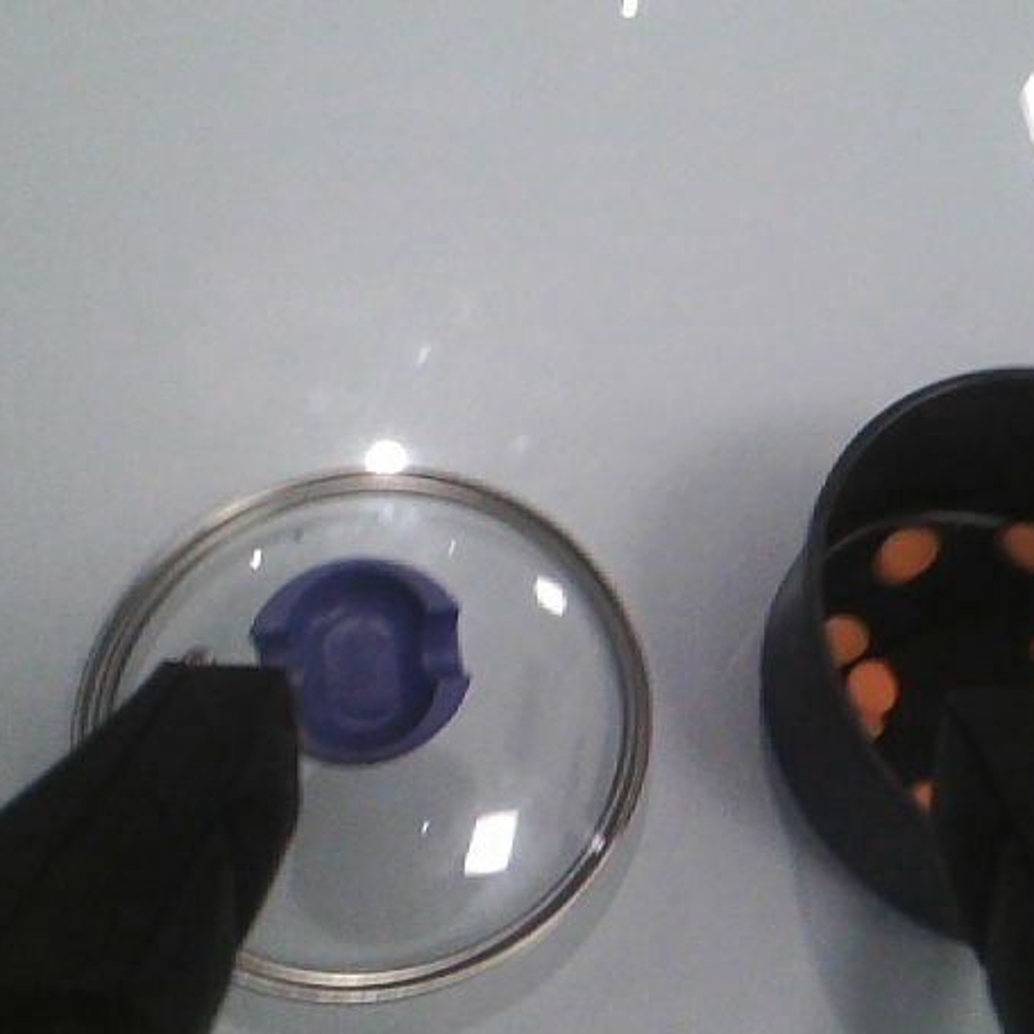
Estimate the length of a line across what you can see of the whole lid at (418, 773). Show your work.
True span ~ 17.2 cm
Opposite edges: (237, 504), (528, 937)
Span in the image = sqrt((528 - 237)**2 + (937 - 504)**2) = 522 px
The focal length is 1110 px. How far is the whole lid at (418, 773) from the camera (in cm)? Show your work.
Depth = focal length * true span / span in the image = 1110 * 17.2 / 522 = 36.6 cm
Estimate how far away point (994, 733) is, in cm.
9.9
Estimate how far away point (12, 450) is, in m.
0.38
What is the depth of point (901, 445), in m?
0.36
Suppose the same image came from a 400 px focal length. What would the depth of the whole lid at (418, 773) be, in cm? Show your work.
Depth = focal length * true span / span in the image = 400 * 17.2 / 522 = 13.2 cm
